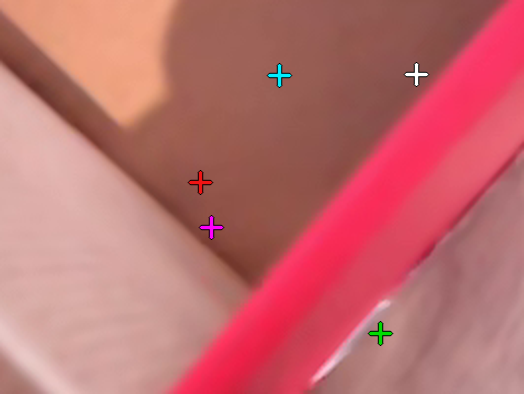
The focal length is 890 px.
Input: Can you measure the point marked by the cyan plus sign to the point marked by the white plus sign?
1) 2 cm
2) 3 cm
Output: 2) 3 cm
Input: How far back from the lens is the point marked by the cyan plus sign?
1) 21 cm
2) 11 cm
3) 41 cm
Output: 1) 21 cm
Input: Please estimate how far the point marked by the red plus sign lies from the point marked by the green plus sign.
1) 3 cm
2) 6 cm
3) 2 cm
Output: 2) 6 cm
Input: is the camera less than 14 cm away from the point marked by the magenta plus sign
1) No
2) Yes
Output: 1) No
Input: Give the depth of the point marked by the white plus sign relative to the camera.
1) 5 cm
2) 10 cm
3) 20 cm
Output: 3) 20 cm
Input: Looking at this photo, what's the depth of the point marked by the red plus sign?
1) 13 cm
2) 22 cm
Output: 2) 22 cm
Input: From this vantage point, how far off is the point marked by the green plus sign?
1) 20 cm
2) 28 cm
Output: 1) 20 cm
